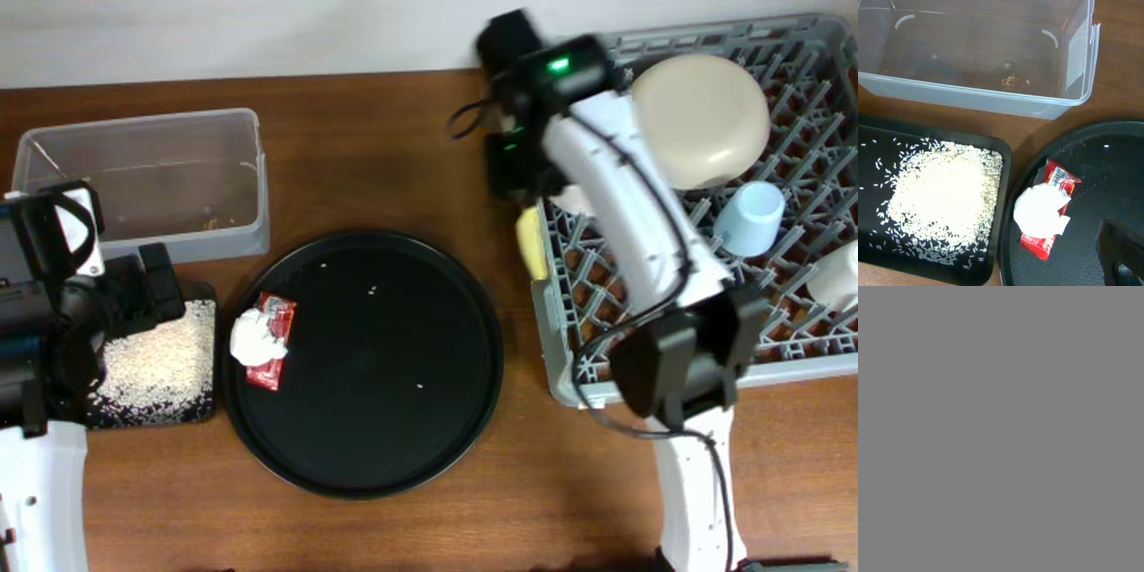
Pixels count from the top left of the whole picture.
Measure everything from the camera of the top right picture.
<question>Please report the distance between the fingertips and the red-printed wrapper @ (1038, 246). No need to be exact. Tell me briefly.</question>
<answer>From the fingertips, the distance to the red-printed wrapper @ (1038, 246) comes to 11 in.</answer>
